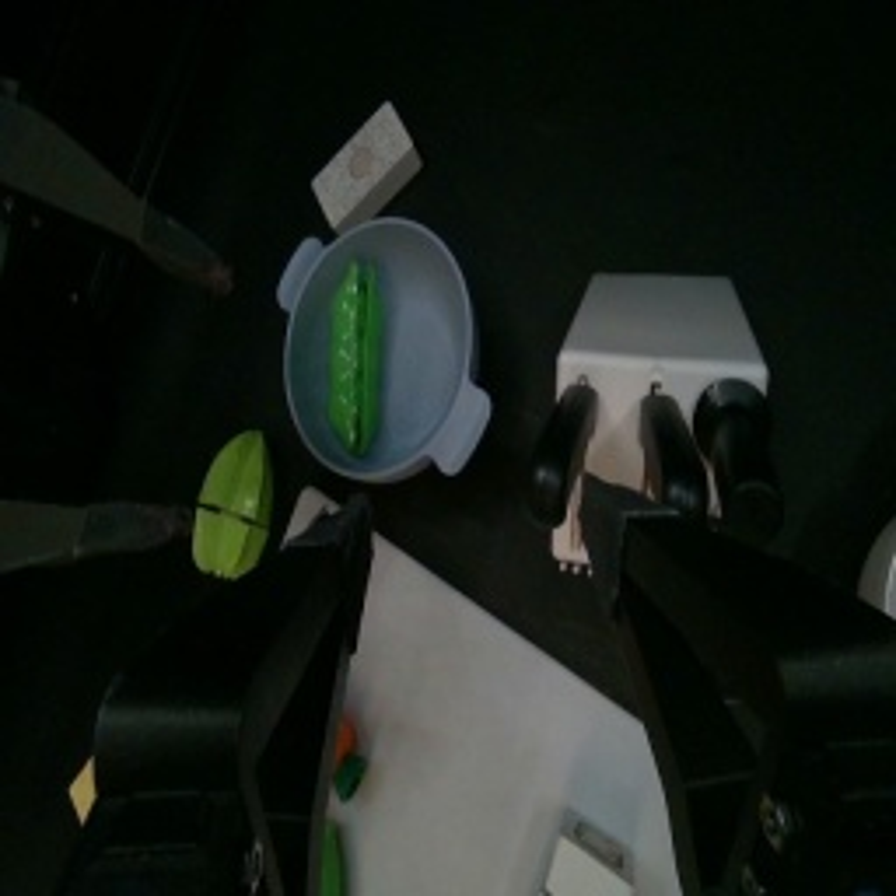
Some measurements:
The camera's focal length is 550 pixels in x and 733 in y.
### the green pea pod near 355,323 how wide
3.2 centimeters.

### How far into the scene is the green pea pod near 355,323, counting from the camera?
35.8 centimeters.

